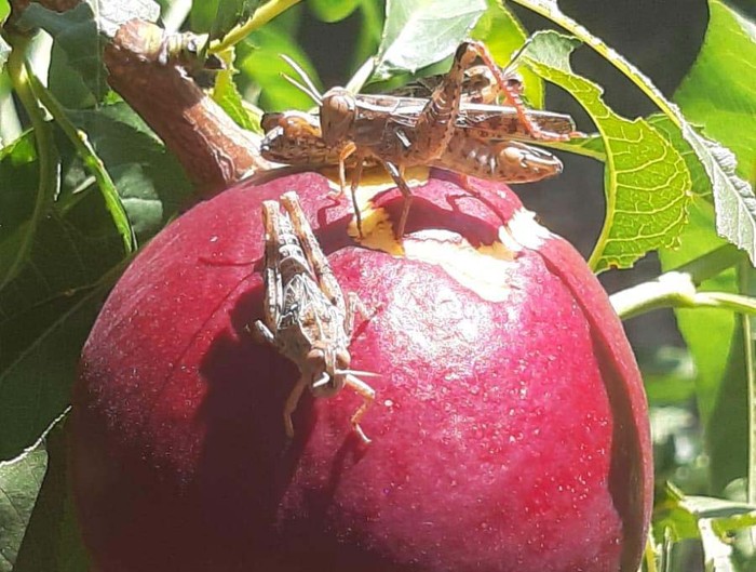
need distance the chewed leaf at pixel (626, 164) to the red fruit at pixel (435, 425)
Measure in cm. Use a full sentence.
The Euclidean distance from the chewed leaf at pixel (626, 164) to the red fruit at pixel (435, 425) measures 6.0 cm.
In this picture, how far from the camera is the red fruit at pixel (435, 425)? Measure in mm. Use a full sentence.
The camera is separated from the red fruit at pixel (435, 425) by 206 mm.
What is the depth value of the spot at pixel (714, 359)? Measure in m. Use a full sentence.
The range from the camera to the spot at pixel (714, 359) is 0.323 m.
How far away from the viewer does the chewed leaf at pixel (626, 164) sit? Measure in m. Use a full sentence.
Along the camera's viewing axis, the chewed leaf at pixel (626, 164) is 0.252 m out.
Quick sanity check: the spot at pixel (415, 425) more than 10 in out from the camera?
nope
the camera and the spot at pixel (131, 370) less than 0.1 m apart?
nope
